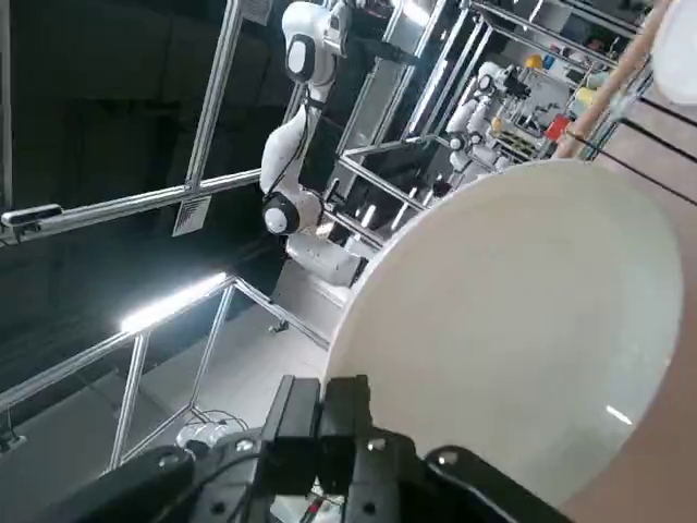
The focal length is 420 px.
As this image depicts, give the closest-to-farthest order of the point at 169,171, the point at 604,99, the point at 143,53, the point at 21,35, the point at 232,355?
the point at 604,99
the point at 21,35
the point at 143,53
the point at 169,171
the point at 232,355

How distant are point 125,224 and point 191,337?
5.763 feet

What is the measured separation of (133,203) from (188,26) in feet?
7.693

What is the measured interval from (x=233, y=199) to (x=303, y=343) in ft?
6.805

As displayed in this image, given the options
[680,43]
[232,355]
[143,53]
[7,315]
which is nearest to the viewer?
[680,43]

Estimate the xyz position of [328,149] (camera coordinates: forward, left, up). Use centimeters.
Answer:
(564.3, 31.5, 155.7)

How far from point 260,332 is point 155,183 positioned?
2555 mm

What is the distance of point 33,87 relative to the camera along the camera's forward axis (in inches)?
92.48

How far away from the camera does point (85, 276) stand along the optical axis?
139.58 inches

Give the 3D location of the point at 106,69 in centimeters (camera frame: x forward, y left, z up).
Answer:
(263.4, 155.1, 124.3)

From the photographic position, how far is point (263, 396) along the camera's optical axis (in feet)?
16.147

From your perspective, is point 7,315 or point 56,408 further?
point 56,408

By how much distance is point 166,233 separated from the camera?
4165 millimetres

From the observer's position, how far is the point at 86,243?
11.125 feet

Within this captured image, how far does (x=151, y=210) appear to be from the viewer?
151.68 inches

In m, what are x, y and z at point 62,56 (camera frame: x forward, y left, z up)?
(2.376, 1.645, 1.195)

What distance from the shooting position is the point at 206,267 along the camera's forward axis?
5.021 m

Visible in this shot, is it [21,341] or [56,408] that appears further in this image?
[56,408]

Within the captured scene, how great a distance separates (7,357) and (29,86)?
216.7 centimetres

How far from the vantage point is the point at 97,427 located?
3.830 metres

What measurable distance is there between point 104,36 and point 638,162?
9.517ft

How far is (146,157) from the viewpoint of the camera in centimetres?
347.9

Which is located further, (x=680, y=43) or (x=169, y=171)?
(x=169, y=171)
